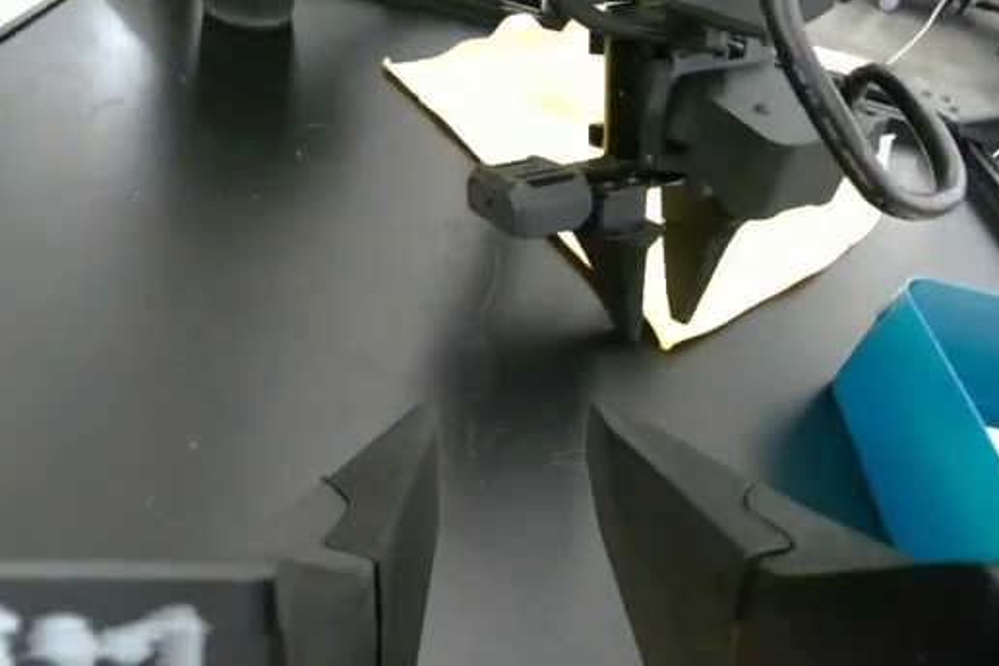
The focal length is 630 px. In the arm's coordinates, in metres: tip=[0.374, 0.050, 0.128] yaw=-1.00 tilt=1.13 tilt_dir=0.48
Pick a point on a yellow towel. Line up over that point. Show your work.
Yellow towel: pixel (512, 88)
Going straight down, the gripper lands at: (411, 659)
Offset right in the picture: about 0.052 m
Offset up in the picture: about 0.383 m
Picture right, in the arm's axes = (cos(yaw), sin(yaw)) = (cos(-1.00), sin(-1.00)) = (0.540, -0.841)
Picture up, in the arm's axes = (-sin(yaw), cos(yaw)) = (0.841, 0.540)
Move = offset right * picture right + offset up * picture up = 0.052 * (0.540, -0.841) + 0.383 * (0.841, 0.540) = (0.350, 0.163) m
Target = tip + move = (0.374, 0.050) + (0.350, 0.163) = (0.724, 0.213) m
Distance to move = sqrt(0.350^2 + 0.163^2) = 0.386 m
Lined up before moving (within 0.02 m)? 0.386 >= 0.02, so no
